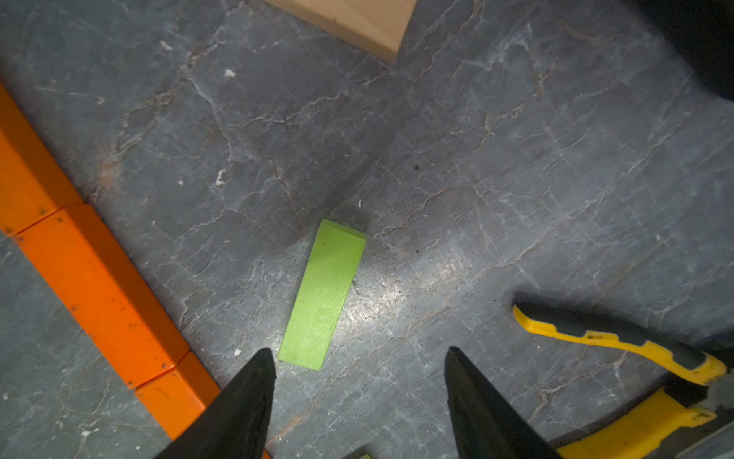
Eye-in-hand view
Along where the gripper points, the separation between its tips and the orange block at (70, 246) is 43 millimeters.
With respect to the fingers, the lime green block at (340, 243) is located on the left.
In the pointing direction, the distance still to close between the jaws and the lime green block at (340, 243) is 49 millimeters.
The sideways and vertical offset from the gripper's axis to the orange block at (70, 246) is 143 millimeters to the left and 22 millimeters up.
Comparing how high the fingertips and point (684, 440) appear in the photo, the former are higher.
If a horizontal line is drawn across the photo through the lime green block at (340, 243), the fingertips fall below it.
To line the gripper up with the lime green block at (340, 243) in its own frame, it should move 11 millimeters to the left and 21 millimeters up.
